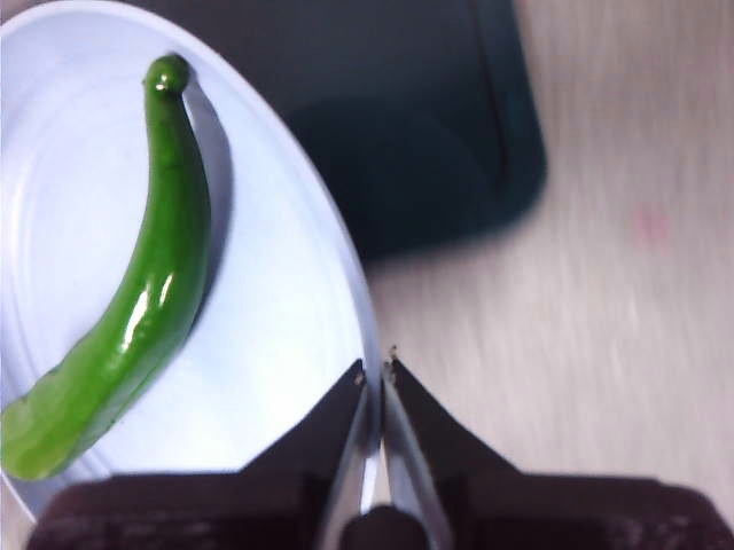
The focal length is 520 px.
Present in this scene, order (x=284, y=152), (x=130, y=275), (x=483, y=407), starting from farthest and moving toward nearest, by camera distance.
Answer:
(x=483, y=407) > (x=130, y=275) > (x=284, y=152)

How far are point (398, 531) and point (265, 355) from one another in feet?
0.299

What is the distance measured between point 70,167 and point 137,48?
0.053 meters

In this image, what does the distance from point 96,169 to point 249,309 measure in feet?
0.230

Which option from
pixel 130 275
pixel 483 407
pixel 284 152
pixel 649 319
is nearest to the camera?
pixel 284 152

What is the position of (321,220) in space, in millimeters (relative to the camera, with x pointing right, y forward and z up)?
(-14, 128, 13)

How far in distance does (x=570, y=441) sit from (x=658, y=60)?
0.437 feet

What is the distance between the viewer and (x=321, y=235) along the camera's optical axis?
5.51 inches

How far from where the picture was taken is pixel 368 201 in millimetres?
205

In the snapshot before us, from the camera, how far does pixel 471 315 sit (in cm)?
19.9

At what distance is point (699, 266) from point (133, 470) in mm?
208

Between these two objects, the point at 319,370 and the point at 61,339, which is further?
the point at 61,339

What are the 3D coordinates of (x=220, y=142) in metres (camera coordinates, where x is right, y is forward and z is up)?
(-0.044, 0.148, 0.037)

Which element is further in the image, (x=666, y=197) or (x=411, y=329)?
(x=411, y=329)

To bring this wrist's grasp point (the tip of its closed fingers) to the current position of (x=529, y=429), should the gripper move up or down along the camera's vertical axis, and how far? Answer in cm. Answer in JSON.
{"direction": "down", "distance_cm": 2.9}

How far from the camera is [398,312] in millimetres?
211

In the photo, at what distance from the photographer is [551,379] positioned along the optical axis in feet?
0.625

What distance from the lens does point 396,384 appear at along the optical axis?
11.3 cm

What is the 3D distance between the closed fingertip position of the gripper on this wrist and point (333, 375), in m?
0.028

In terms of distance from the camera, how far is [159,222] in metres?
0.148

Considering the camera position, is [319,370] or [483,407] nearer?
[319,370]

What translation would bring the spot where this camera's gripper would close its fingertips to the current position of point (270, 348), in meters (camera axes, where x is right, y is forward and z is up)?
(-0.033, 0.034, 0.007)

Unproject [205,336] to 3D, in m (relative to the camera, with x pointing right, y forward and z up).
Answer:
(-0.055, 0.168, -0.020)

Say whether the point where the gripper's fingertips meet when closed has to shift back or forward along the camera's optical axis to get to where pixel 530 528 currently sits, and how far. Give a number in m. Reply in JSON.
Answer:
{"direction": "back", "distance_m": 0.070}

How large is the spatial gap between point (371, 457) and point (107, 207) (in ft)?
0.395

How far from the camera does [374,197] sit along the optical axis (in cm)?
20.4

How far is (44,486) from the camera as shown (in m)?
0.195
